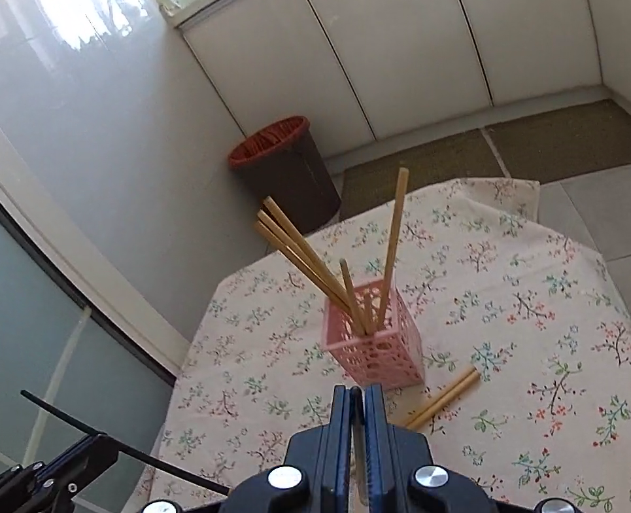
Estimate the distance that separates the point at column 286, row 246 and the point at column 145, row 175. Answer in centimetres. Answer: 60
Estimate the distance that separates the point at column 425, row 395 and the point at column 185, row 343. Answer in centimetres. Answer: 45
Estimate the distance that separates the point at column 601, row 201 and the point at column 563, row 76. Answer in centimetres. Answer: 53
Tell me the depth offset from the point at column 425, row 395 to the point at column 601, row 201. Answer in centimetres. Answer: 38
Which object, the point at column 145, row 175 or the point at column 51, row 448, has more distance to the camera? Answer: point at column 145, row 175
What's the camera's distance to the point at column 185, row 343? Answer in centimetres. Answer: 68
Estimate the camera's range to the point at column 563, row 76. Answer in centimetres. Answer: 102
